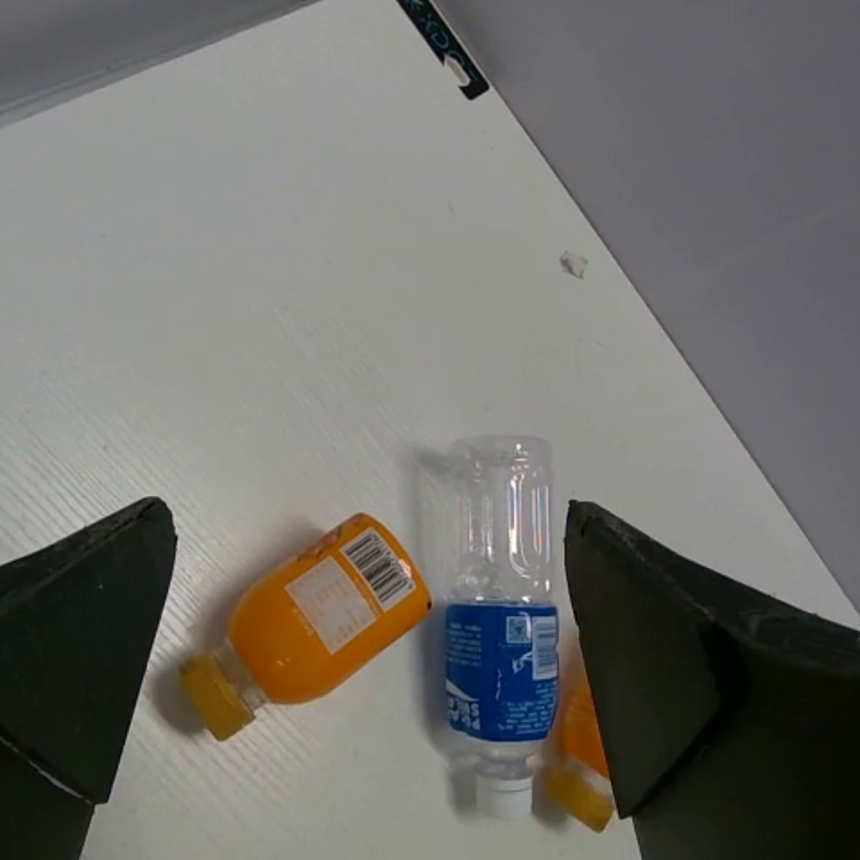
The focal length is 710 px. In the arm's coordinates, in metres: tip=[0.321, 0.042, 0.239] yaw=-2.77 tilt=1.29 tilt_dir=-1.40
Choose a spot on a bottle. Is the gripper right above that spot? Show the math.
Bottle: pixel (330, 608)
Going straight down, the gripper lands at: (109, 605)
Gap right in the picture: about 0.081 m
Gap up in the picture: about -0.001 m
Picture right, in the arm's axes = (cos(yaw), sin(yaw)) = (cos(-2.77), sin(-2.77)) = (-0.932, -0.363)
Picture up, in the arm's axes = (-sin(yaw), cos(yaw)) = (0.363, -0.932)
Move = gap right * picture right + gap up * picture up = 0.081 * (-0.932, -0.363) + (-0.001) * (0.363, -0.932) = (-0.076, -0.028) m
Goal = tip + move = (0.321, 0.042) + (-0.076, -0.028) = (0.245, 0.014) m
Length of the move = sqrt((-0.076)^2 + (-0.028)^2) = 0.081 m
Lined up (within 0.02 m)? 0.081 >= 0.02, so no
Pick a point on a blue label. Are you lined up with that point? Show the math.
Blue label: pixel (502, 667)
Going straight down, the gripper lands at: (109, 605)
Gap right in the picture: about 0.189 m
Gap up in the picture: about -0.024 m
Picture right, in the arm's axes = (cos(yaw), sin(yaw)) = (cos(-2.77), sin(-2.77)) = (-0.932, -0.363)
Picture up, in the arm's axes = (-sin(yaw), cos(yaw)) = (0.363, -0.932)
Move = gap right * picture right + gap up * picture up = 0.189 * (-0.932, -0.363) + (-0.024) * (0.363, -0.932) = (-0.185, -0.046) m
Goal = tip + move = (0.321, 0.042) + (-0.185, -0.046) = (0.136, -0.004) m
Length of the move = sqrt((-0.185)^2 + (-0.046)^2) = 0.191 m
Lined up (within 0.02 m)? 0.191 >= 0.02, so no
